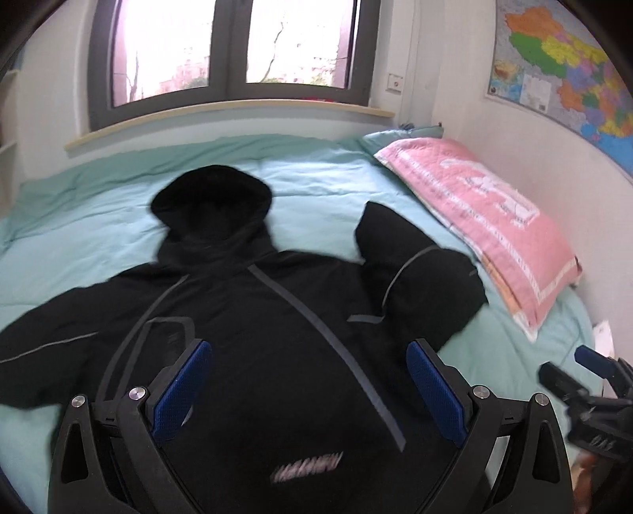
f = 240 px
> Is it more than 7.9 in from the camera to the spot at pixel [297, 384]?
yep
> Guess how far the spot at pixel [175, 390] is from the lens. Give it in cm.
7.0 cm or so.
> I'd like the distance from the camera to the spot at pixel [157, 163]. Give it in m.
The spot at pixel [157, 163] sits about 0.581 m away.
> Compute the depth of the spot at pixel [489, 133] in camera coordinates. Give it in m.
Somewhere near 0.589 m.
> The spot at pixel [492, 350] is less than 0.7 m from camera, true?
yep
